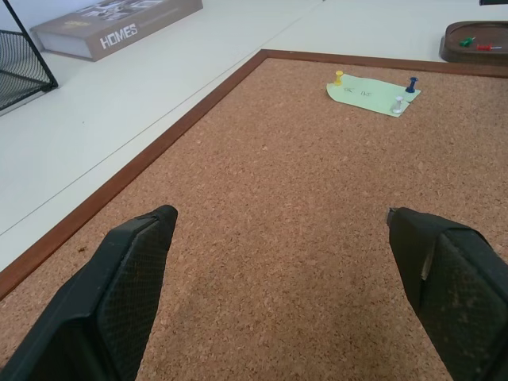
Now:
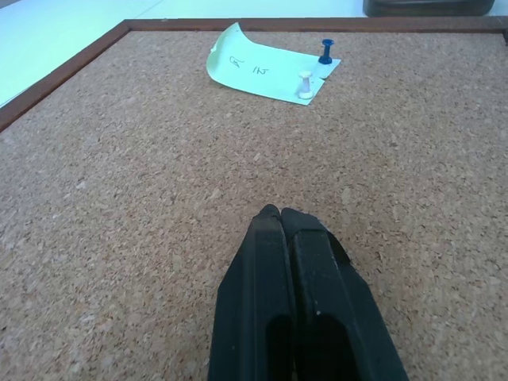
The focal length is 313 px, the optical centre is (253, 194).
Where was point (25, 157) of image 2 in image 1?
[225, 131]
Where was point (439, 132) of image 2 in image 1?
[481, 139]
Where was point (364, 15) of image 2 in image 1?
[440, 58]
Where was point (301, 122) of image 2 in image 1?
[393, 126]
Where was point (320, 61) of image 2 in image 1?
[406, 90]
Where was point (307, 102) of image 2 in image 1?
[398, 115]
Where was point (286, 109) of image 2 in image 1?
[384, 118]
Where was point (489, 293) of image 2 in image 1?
[493, 212]
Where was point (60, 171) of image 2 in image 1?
[249, 140]
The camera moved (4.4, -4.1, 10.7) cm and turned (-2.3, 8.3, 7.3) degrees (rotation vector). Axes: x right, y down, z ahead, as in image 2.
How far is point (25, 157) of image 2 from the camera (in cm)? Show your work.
Match in image 1: (225, 131)
Lens distortion: small
Without the rotation = (225, 131) rotated by (2.3, -8.3, -7.3) degrees = (169, 123)
Disparity in x = 169 - 25 = 144 px
Pixels from centre = 169 - 253 = -84 px
Depth = (focal length * move right - pixels from centre * move ahead) / disparity = (313 * 4.4 - (-84) * 10.7) / 144 = (1377.2 - (-898.8)) / 144 = 2276 / 144 = 15.8 cm
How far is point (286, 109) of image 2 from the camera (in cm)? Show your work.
Match in image 1: (384, 118)
Lens distortion: small
Without the rotation = (384, 118) rotated by (2.3, -8.3, -7.3) degrees = (324, 96)
Disparity in x = 324 - 286 = 38 px
Pixels from centre = 324 - 253 = 71 px
Depth = (focal length * move right - pixels from centre * move ahead) / disparity = (313 * 4.4 - 71 * 10.7) / 38 = (1377.2 - 759.7) / 38 = 617.5 / 38 = 16.2 cm
